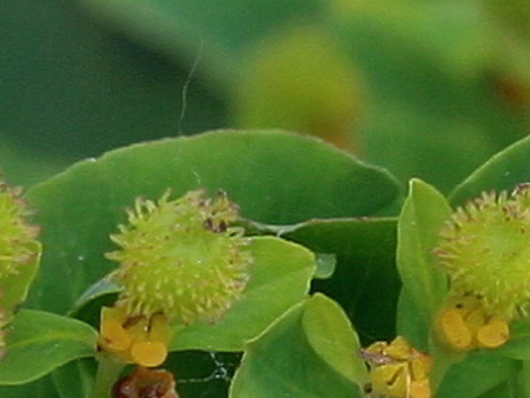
Tell me how far it is between the yellow flower seen at (398, 371) and the broad green leaf seen at (178, 174).
1.3 centimeters or so.

Please estimate how far the surface at (214, 297) lies from the surface at (498, 268).
It comes to 1.0 centimeters.

what depth is the broad green leaf seen at (178, 174) at
8.8 centimeters from the camera.

